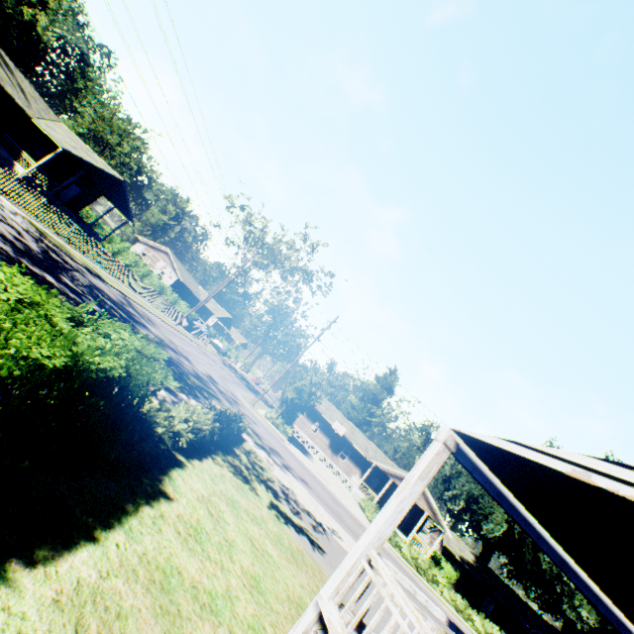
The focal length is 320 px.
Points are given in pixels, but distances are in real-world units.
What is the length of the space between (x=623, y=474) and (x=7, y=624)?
5922mm

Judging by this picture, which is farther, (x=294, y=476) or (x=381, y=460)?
(x=381, y=460)

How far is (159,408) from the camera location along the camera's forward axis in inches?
262

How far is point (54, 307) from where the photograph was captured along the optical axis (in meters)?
3.31

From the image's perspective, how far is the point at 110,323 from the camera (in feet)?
15.2

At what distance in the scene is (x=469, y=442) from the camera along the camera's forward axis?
18.6 feet

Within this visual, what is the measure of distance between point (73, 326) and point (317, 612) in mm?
5409

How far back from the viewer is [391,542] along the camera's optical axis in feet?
89.2

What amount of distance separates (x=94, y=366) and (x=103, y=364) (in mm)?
83

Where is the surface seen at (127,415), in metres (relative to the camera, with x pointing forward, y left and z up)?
(5.42, 3.24, -1.68)

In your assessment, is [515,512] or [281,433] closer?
[515,512]

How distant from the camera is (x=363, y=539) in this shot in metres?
5.31

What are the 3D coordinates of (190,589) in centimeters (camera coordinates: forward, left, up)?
(442, 176, -380)

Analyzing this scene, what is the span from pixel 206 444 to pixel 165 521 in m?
4.55

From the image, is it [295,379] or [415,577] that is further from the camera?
[295,379]

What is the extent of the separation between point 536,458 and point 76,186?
44280 millimetres

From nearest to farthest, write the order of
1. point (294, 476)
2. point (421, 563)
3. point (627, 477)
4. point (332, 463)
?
1. point (627, 477)
2. point (294, 476)
3. point (421, 563)
4. point (332, 463)

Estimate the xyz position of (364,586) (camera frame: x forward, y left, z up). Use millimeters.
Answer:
(4785, -710, -4075)

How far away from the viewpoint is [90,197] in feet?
118

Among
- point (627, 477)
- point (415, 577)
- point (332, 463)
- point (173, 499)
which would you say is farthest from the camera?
point (332, 463)

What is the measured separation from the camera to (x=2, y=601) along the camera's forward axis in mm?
2619

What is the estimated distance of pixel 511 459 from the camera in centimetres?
479

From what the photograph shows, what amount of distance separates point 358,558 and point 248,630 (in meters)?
1.88
